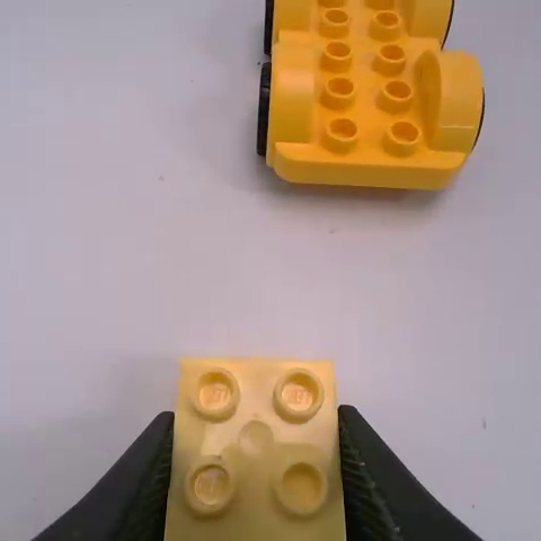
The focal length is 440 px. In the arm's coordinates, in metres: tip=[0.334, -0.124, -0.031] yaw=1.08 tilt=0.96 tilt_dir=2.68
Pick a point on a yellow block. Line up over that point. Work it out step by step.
Yellow block: at (255, 452)
Where the gripper would land: (256, 434)
Gap right in the picture ~ 0.001 m
Gap up in the picture ~ -0.005 m
Picture right, in the arm's axes = (cos(yaw), sin(yaw)) = (cos(1.08), sin(1.08)) = (0.471, 0.882)
Picture up, in the arm's axes = (-sin(yaw), cos(yaw)) = (-0.882, 0.471)
Move = gap right * picture right + gap up * picture up = 0.001 * (0.471, 0.882) + (-0.005) * (-0.882, 0.471) = (0.005, -0.001) m
New position = tip + move = (0.334, -0.124) + (0.005, -0.001) = (0.339, -0.125) m
Length of the move = sqrt(0.005**2 + (-0.001)**2) = 0.005 m
Lined up before moving (within 0.02 m)? 0.005 < 0.02, so yes
